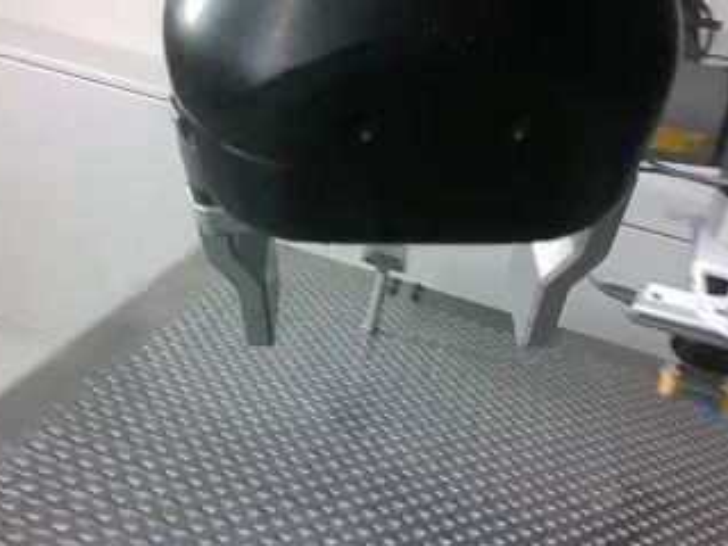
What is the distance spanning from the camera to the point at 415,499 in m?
0.55

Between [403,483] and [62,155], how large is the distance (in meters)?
1.27

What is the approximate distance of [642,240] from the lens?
1.27m

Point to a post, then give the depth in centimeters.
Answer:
(376,299), 76.3 centimeters

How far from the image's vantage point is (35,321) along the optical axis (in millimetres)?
1762

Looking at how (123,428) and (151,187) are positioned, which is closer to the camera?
(123,428)

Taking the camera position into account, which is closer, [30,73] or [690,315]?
[690,315]

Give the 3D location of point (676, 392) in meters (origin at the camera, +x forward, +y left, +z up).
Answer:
(0.657, -0.294, -0.113)

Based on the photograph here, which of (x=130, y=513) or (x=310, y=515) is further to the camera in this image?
(x=310, y=515)

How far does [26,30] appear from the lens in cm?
162.1

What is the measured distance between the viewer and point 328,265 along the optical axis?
91.6 cm

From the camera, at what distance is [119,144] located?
1.49 metres

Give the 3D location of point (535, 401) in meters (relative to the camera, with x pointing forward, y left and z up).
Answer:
(0.723, -0.179, -0.134)

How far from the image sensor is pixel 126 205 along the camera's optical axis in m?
1.55

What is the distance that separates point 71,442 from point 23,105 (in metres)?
1.22

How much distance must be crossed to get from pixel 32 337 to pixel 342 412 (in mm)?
1427

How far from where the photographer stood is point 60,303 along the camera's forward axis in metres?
1.72

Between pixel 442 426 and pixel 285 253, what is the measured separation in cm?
36.7
